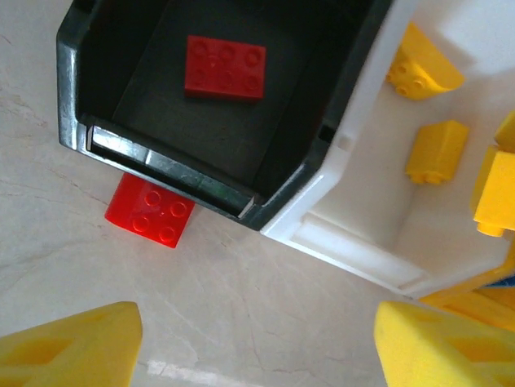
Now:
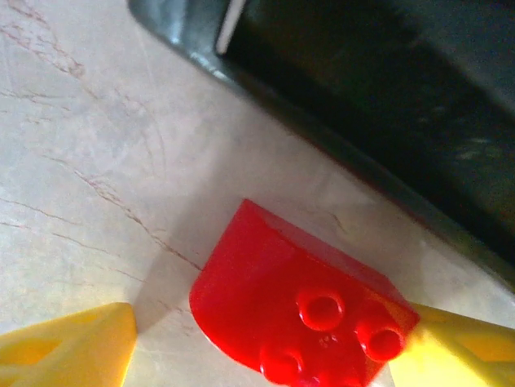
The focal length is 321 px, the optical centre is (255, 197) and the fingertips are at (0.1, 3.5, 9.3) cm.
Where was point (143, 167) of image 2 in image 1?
[76, 161]
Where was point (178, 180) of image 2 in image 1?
[93, 165]
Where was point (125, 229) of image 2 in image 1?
[70, 190]
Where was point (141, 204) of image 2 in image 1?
[76, 178]
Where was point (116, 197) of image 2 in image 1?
[65, 176]
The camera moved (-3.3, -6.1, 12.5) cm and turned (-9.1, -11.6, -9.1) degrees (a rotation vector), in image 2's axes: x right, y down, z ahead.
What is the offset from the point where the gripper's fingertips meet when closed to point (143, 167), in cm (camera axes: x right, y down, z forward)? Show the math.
Same point in image 1: (76, 161)
Lens distortion: small
Corrected for the turn = (76, 161) rotated by (9.1, 11.6, 9.1) degrees = (160, 91)
Parallax in y = 91 - 167 = -76 px
Pixels from centre = 91 - 197 = -106 px
Depth = (focal length * move down - pixels from centre * move ahead) / parallax = (321 * (-6.1) - (-106) * 12.5) / (-76) = (-1958.1 - (-1325)) / (-76) = -633.1 / (-76) = 8.3 cm
Right of the camera = (x - centre x) * depth / focal length = (143 - 255) * 8.3 / 321 = -2.9 cm
Down from the camera = (y - centre y) * depth / focal length = (167 - 197) * 8.3 / 321 = -0.8 cm
Offset = (right, down, depth) - fingertips = (-2.9, -0.8, 8.3) - (0.1, 3.5, 9.3) = (-3.0, -4.3, -1.0) cm
Between the fingers? no
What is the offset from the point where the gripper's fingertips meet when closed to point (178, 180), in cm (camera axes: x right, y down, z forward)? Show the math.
Same point in image 1: (93, 165)
Lens distortion: small
Corrected for the turn = (93, 165) rotated by (9.1, 11.6, 9.1) degrees = (174, 97)
Parallax in y = 97 - 180 = -83 px
Pixels from centre = 97 - 197 = -100 px
Depth = (focal length * move down - pixels from centre * move ahead) / parallax = (321 * (-6.1) - (-100) * 12.5) / (-83) = (-1958.1 - (-1250)) / (-83) = -708.1 / (-83) = 8.5 cm
Right of the camera = (x - centre x) * depth / focal length = (178 - 255) * 8.5 / 321 = -2.0 cm
Down from the camera = (y - centre y) * depth / focal length = (180 - 197) * 8.5 / 321 = -0.5 cm
Offset = (right, down, depth) - fingertips = (-2.0, -0.5, 8.5) - (0.1, 3.5, 9.3) = (-2.1, -4.0, -0.8) cm
Between the fingers? no
